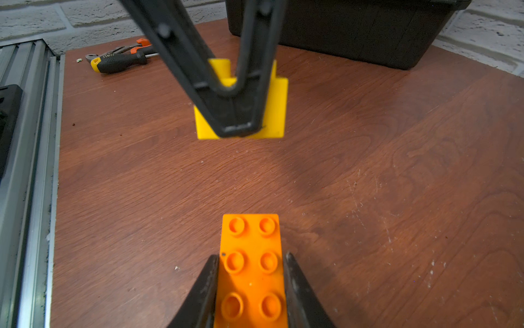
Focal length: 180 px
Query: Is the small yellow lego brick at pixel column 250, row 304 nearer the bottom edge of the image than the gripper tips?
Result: Yes.
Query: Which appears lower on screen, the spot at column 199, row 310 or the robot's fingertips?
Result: The spot at column 199, row 310.
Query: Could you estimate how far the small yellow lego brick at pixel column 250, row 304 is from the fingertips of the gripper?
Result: Roughly 2.0 centimeters.
